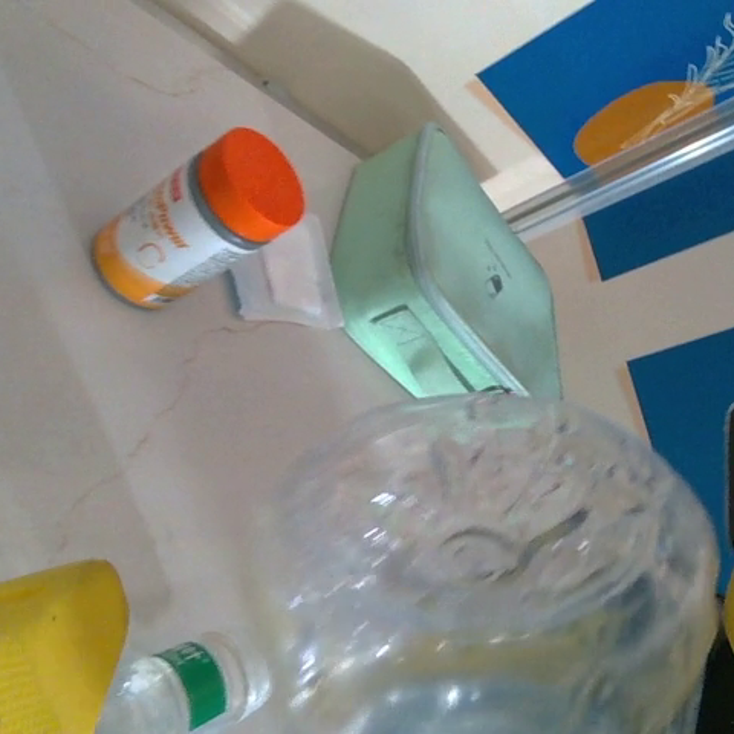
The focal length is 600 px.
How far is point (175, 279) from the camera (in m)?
0.304
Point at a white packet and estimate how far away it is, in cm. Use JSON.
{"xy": [282, 282], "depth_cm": 42.8}
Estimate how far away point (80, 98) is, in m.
0.342
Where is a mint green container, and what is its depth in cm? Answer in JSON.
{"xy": [445, 297], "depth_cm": 44.7}
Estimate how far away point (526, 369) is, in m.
0.548
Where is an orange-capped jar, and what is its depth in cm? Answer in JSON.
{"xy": [234, 198], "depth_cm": 26.5}
